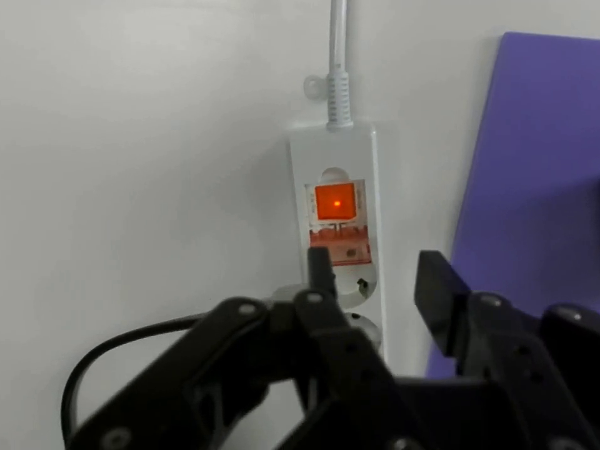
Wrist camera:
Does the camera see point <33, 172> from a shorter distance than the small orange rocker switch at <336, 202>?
No.
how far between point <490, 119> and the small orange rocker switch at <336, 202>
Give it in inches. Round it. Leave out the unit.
4
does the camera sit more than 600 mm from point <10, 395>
No.
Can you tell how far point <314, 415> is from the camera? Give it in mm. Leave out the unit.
88
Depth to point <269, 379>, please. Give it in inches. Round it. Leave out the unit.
5
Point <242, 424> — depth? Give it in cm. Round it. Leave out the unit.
36
